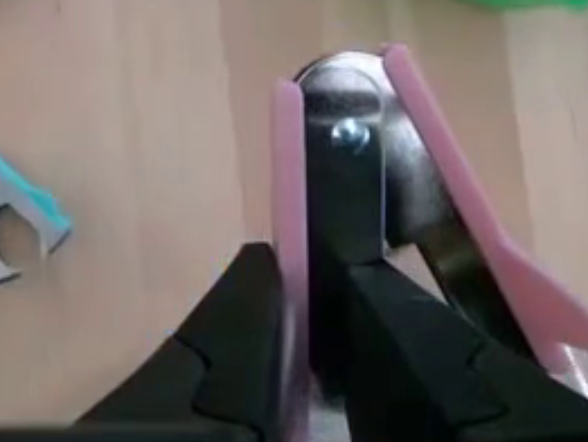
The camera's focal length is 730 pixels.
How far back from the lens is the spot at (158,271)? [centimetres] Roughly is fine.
32
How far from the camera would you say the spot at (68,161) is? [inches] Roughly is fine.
12
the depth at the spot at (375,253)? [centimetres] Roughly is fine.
10
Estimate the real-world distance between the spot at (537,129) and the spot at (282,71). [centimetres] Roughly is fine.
13
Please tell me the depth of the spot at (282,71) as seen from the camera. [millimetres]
338
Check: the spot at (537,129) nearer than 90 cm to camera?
Yes
